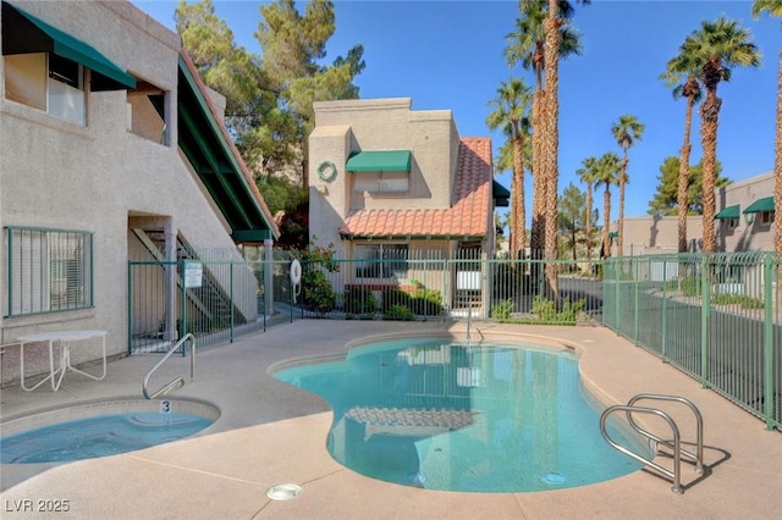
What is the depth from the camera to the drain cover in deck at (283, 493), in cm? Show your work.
Opposite edges: (265, 493), (301, 490)
Real size across the view: about 33.2 cm
Apparent size = sqrt((301 - 265)^2 + (493 - 490)^2) = 36 px
Focal length: about 490 px
Distance from the camera = focal length * real size / apparent size = 490 * 33.2 / 36 = 451.9 cm
